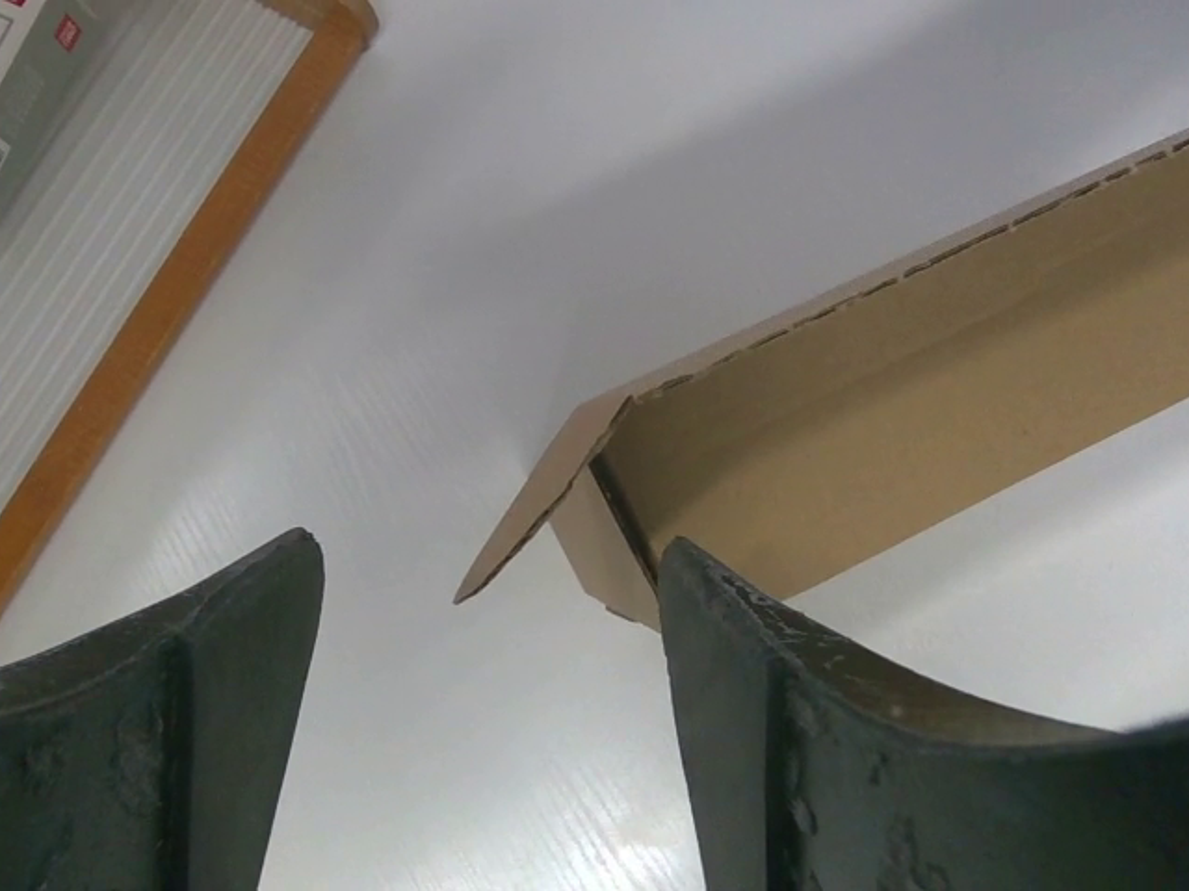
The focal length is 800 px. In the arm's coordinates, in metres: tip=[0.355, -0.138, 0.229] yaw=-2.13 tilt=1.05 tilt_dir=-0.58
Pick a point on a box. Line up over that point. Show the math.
Box: pixel (874, 409)
Going straight down, the gripper lands at: (490, 568)
Error right in the image ≈ 0.097 m
Error up in the image ≈ 0.039 m
Image right, in the arm's axes = (cos(yaw), sin(yaw)) = (cos(-2.13), sin(-2.13)) = (-0.531, -0.848)
Image up, in the arm's axes = (-sin(yaw), cos(yaw)) = (0.848, -0.531)
Move = error right · image right + error up · image up = 0.097 · (-0.531, -0.848) + 0.039 · (0.848, -0.531) = (-0.018, -0.103) m
New position = tip + move = (0.355, -0.138) + (-0.018, -0.103) = (0.337, -0.241) m
Distance to move = √((-0.018)² + (-0.103)²) = 0.105 m
Lined up before moving (within 0.02 m)? 0.105 ≥ 0.02, so no
